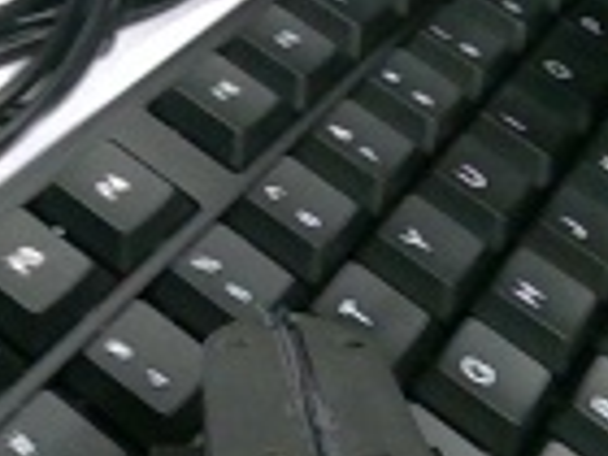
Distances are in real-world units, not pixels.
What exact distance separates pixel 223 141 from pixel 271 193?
1.3 centimetres

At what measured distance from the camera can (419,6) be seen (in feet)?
0.638

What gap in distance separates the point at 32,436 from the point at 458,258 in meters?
0.072

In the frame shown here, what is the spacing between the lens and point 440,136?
0.171 m

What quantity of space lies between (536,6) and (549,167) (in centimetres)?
4.3

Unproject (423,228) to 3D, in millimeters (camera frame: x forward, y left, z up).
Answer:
(153, -18, 0)

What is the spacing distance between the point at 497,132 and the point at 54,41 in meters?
0.081

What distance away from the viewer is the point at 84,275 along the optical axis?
12.8cm

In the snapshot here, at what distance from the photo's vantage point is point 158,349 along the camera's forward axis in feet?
0.410

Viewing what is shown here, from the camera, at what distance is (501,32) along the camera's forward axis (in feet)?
0.632

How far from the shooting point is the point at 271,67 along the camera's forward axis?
16.7cm

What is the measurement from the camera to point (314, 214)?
5.82 inches

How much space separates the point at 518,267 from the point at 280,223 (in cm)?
3.9

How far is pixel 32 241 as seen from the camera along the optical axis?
129mm

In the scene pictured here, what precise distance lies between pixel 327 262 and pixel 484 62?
0.193 ft

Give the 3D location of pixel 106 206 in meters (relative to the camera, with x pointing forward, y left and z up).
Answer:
(0.137, 0.029, 0.003)

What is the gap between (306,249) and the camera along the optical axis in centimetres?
14.4

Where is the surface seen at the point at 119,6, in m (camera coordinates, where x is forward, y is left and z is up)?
(0.185, 0.036, 0.042)
